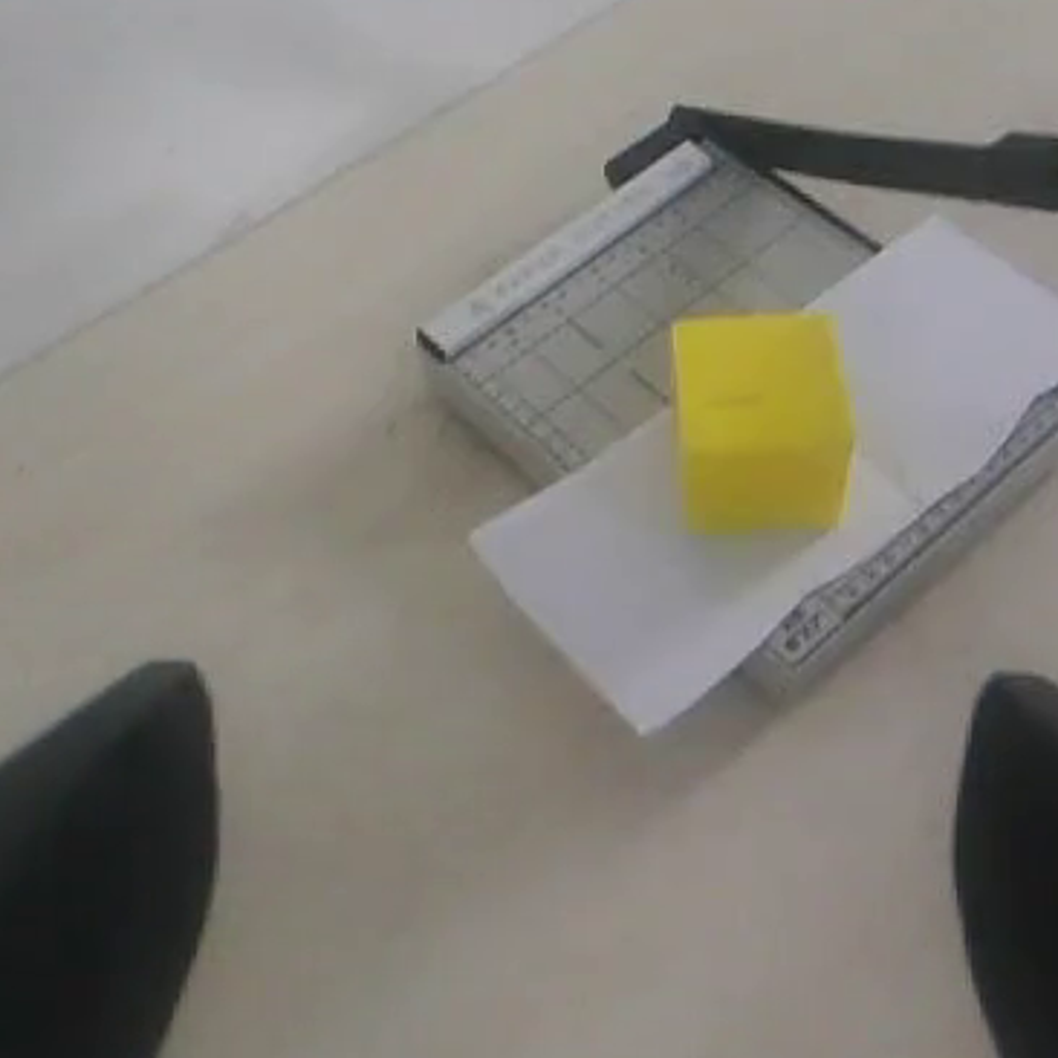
What distance is the paper at (949, 339) from the camera at? Tell me briefly. It's about 59.2 centimeters away.
will need to grip the yellow cube, how wide is it
Tell me briefly. Probably around 6.3 centimeters.
